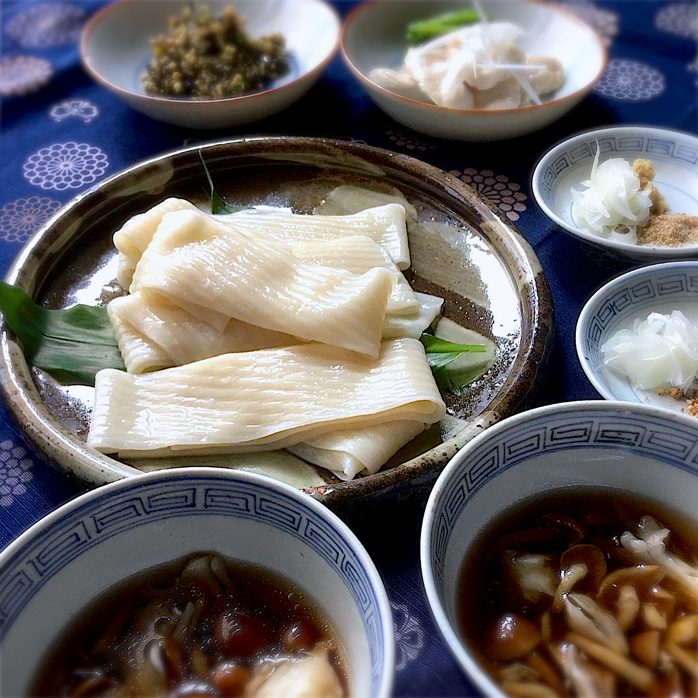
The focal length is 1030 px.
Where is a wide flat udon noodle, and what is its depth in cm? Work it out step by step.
Pixel: (260, 401)
Opposite edges: (93, 420), (433, 381)
Size in the image = √((433 − 93)² + (420 − 381)²) = 342 px
True size ≈ 12.4 cm
Depth = focal length × true size ÷ size in the image = 1030 × 12.4 ÷ 342 = 37.3 cm
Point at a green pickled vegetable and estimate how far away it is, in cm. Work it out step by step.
Pixel: (441, 24)
Opposite edges: (407, 34), (479, 13)
Size in the image = √((479 − 407)² + (34 − 13)²) = 75 px
True size ≈ 4.2 cm
Depth = focal length × true size ÷ size in the image = 1030 × 4.2 ÷ 75 = 57.7 cm
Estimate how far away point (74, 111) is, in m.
0.557
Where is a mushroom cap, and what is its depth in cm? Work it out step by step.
Pixel: (628, 579)
Opposite edges: (596, 595), (662, 569)
Size in the image = √((662 − 596)² + (595 − 569)²) = 71 px
True size ≈ 2.0 cm
Depth = focal length × true size ÷ size in the image = 1030 × 2.0 ÷ 71 = 29.0 cm
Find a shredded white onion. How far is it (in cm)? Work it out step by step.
Pixel: (611, 201)
Opposite edges: (598, 143), (621, 241)
Size in the image = √((621 − 598)² + (241 − 143)²) = 101 px
True size ≈ 4.3 cm
Depth = focal length × true size ÷ size in the image = 1030 × 4.3 ÷ 101 = 43.9 cm
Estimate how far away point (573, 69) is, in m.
0.537
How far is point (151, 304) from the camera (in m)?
0.397
